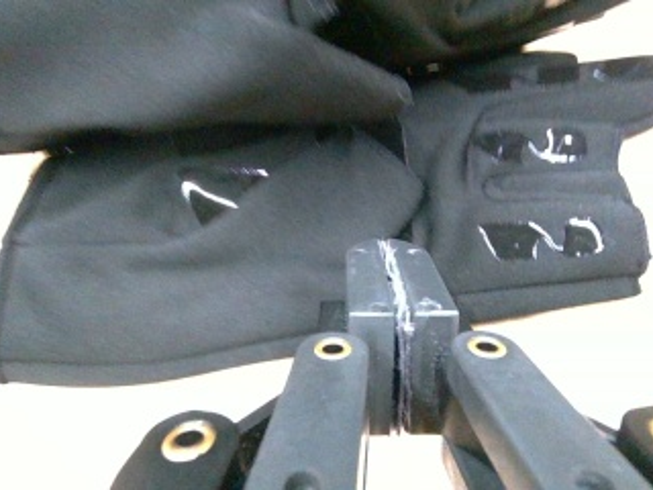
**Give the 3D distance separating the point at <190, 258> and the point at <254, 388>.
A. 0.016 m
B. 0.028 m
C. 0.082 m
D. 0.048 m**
D. 0.048 m

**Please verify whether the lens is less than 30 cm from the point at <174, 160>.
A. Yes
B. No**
A. Yes

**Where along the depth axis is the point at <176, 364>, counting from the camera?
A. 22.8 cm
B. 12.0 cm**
B. 12.0 cm

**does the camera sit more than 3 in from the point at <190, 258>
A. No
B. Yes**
B. Yes

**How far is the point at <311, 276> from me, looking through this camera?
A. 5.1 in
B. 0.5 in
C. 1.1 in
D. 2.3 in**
A. 5.1 in

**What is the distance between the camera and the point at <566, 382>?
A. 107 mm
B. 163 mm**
A. 107 mm

